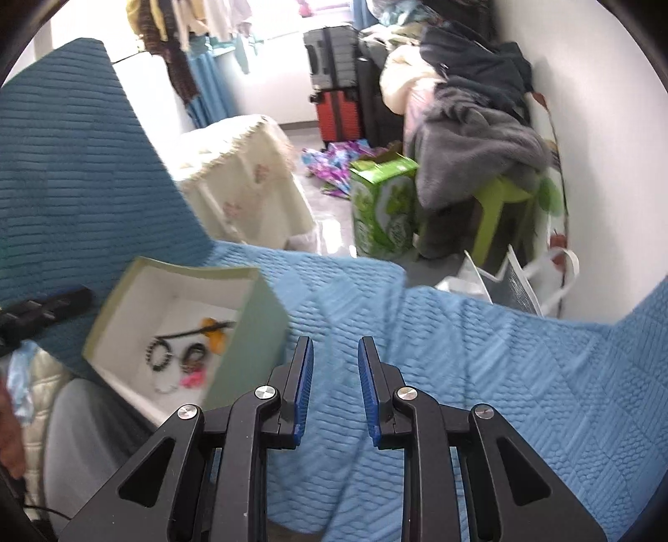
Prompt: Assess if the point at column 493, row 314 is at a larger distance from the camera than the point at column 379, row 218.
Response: No

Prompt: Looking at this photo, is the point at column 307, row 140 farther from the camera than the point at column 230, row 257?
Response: Yes

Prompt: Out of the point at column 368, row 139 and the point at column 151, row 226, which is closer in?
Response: From the camera's viewpoint, the closer of the point at column 368, row 139 and the point at column 151, row 226 is the point at column 151, row 226.

